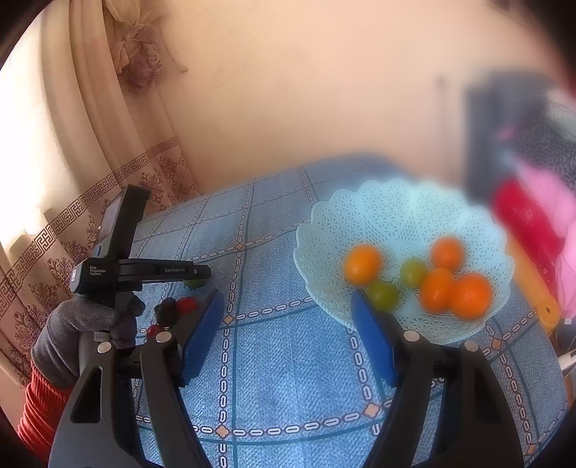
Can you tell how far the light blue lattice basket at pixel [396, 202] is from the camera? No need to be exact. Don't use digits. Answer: twenty-six centimetres
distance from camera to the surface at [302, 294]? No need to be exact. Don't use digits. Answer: twenty-three centimetres
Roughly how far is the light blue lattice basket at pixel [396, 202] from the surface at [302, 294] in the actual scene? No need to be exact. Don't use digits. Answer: sixteen centimetres
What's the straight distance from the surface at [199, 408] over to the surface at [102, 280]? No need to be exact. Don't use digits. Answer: fifteen centimetres
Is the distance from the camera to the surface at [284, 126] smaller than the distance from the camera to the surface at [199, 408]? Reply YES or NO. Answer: NO
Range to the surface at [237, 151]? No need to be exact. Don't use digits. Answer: one hundred nine centimetres
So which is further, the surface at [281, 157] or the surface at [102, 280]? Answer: the surface at [281, 157]
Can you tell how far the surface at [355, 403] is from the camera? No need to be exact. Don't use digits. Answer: thirteen centimetres
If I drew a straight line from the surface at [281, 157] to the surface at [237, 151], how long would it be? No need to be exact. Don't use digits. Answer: twenty-four centimetres
